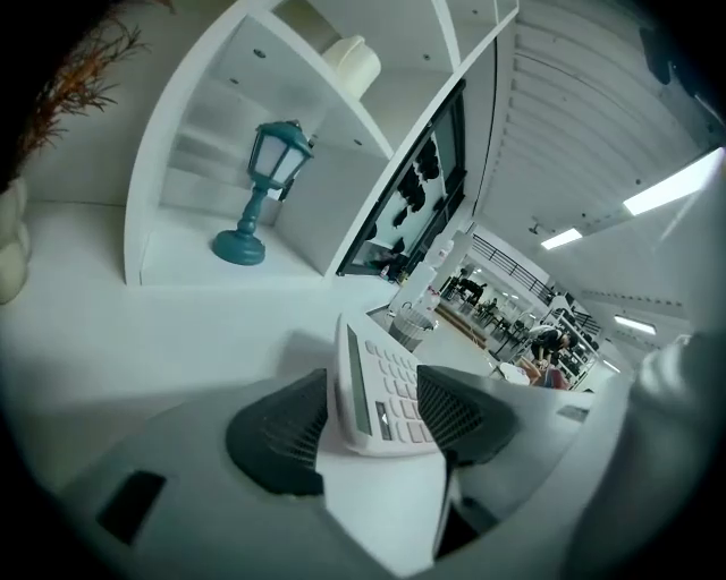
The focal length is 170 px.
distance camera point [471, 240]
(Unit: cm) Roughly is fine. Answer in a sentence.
Along the camera's viewing axis, point [471, 240] is 330 cm out.

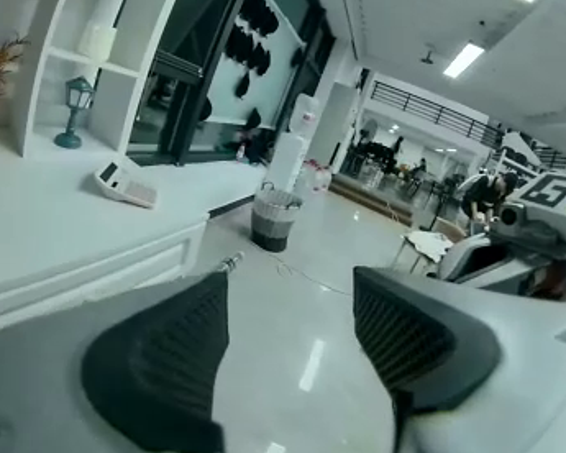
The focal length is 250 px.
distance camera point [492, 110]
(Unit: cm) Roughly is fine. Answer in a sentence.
Along the camera's viewing axis, point [492, 110] is 387 cm out.

